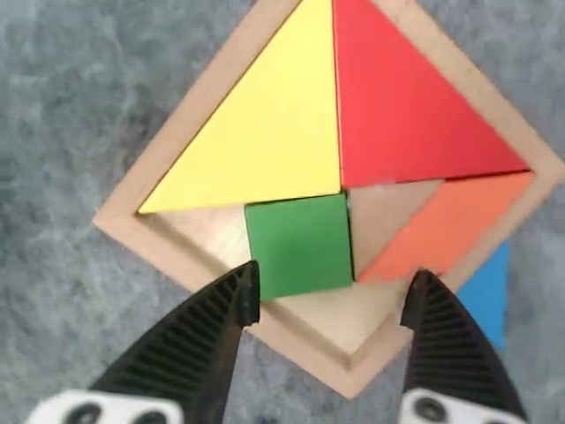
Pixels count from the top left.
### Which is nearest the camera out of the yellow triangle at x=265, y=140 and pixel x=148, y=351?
pixel x=148, y=351

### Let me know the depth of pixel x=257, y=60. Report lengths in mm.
roughly 131 mm

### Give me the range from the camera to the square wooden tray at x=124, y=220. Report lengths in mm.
roughly 136 mm

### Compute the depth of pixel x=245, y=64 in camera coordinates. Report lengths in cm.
roughly 13.1 cm

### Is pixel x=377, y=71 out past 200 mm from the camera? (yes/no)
no

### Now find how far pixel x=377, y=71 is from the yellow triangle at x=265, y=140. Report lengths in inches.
roughly 1.7 in

